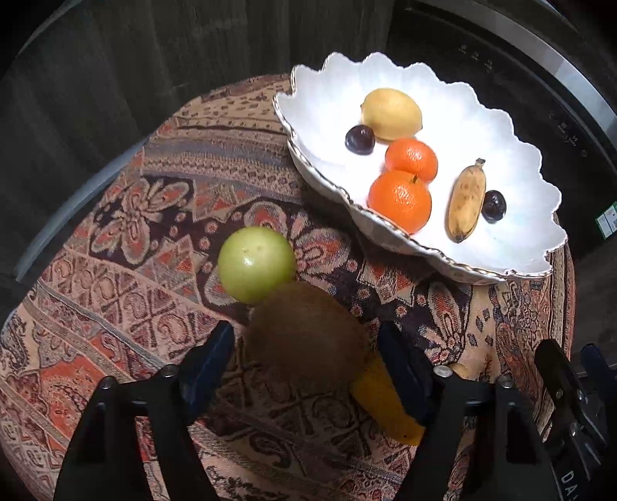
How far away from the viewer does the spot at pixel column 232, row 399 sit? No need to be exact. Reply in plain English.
The range from the camera to the spot at pixel column 232, row 399 is 13 centimetres.
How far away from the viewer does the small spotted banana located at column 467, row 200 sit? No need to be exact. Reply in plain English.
The range from the camera to the small spotted banana located at column 467, row 200 is 15 centimetres.
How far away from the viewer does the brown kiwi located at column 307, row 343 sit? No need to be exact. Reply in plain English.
The range from the camera to the brown kiwi located at column 307, row 343 is 10 centimetres.
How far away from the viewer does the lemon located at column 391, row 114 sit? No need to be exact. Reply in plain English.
The range from the camera to the lemon located at column 391, row 114 is 17 centimetres.
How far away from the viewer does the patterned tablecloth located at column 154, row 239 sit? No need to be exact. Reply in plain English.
The range from the camera to the patterned tablecloth located at column 154, row 239 is 17 centimetres.
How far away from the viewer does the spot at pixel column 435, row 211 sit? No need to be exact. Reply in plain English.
The range from the camera to the spot at pixel column 435, row 211 is 18 centimetres.
